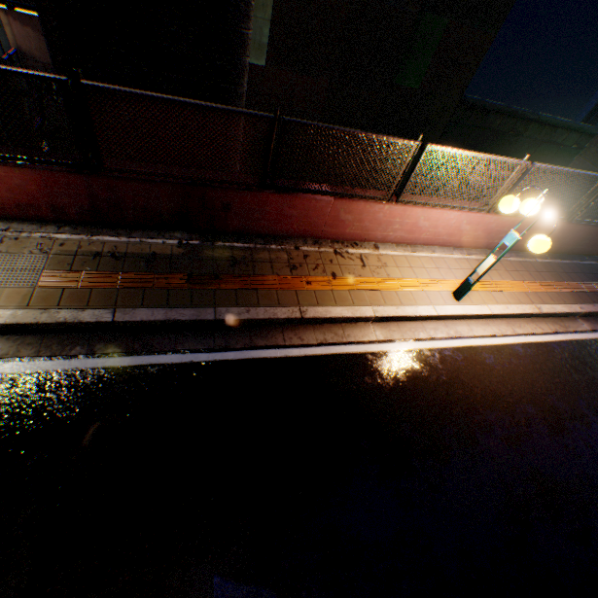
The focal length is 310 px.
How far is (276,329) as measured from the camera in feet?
16.8

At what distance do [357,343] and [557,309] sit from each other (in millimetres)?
5172

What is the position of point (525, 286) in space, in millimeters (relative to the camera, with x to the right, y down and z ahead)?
(5348, -300, 7333)

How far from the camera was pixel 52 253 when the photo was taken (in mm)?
4798

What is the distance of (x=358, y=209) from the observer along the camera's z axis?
610 cm

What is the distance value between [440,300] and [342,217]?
260 centimetres

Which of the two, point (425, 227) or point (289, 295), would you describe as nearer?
point (289, 295)

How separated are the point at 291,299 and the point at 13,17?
14925 millimetres

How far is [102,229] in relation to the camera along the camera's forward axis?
529cm

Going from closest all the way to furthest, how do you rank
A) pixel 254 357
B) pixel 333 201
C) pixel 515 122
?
pixel 254 357 → pixel 333 201 → pixel 515 122

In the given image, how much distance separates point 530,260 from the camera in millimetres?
8177

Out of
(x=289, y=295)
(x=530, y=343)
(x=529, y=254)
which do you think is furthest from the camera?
(x=529, y=254)

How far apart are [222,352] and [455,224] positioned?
575 cm

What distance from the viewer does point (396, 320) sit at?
585cm

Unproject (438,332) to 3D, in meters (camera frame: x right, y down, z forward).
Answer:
(2.67, 0.63, 5.98)

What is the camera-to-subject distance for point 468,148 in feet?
68.2

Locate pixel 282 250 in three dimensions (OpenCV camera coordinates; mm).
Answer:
(-324, -956, 6098)

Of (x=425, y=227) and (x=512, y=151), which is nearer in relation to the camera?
(x=425, y=227)

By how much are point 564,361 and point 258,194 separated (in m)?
6.91

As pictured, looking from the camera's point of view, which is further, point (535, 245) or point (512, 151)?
point (512, 151)

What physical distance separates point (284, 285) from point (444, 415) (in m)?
3.34

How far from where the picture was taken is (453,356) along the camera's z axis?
18.7ft

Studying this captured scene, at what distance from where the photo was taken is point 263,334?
5013 millimetres
